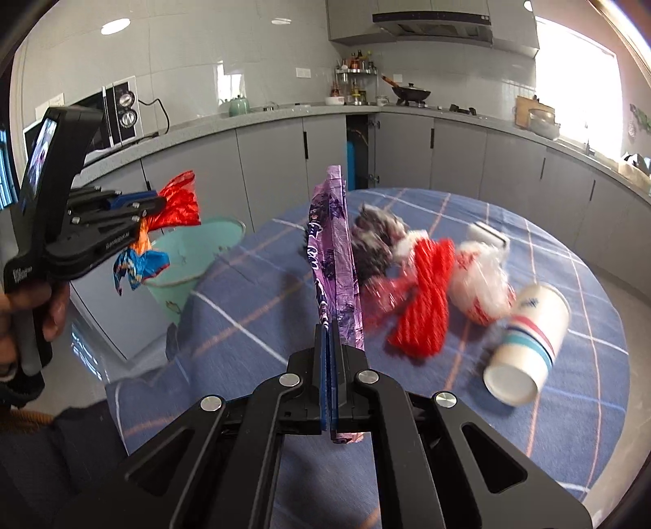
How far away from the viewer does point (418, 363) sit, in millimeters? 190 millimeters
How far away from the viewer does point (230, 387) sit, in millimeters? 166 millimeters
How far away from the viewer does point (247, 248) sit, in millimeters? 333 millimeters
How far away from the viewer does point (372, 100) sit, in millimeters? 2010 millimeters
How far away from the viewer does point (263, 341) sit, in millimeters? 207 millimeters
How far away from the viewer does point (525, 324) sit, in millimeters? 143 millimeters
